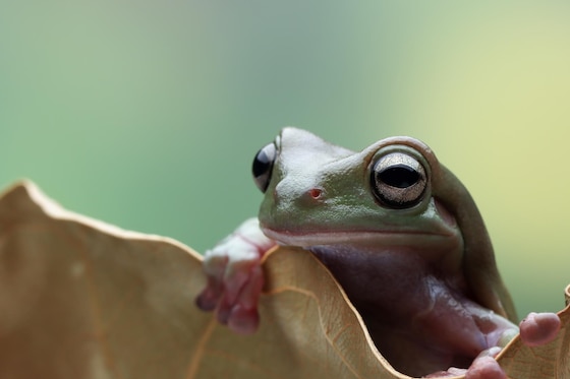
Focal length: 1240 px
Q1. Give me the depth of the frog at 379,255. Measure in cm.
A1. 16.1 centimetres.

